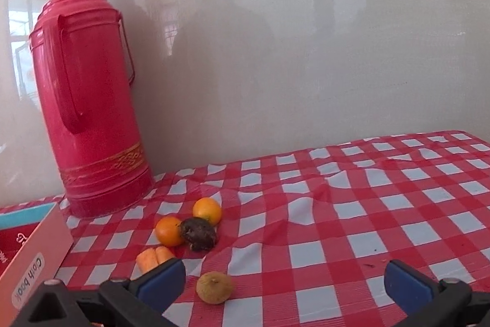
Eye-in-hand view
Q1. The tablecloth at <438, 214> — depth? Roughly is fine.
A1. 29 centimetres

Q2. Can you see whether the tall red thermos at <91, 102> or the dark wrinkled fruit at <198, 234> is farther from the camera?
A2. the tall red thermos

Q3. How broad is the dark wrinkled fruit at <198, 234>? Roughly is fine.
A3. 3 centimetres

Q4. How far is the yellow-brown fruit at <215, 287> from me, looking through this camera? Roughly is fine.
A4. 21 centimetres

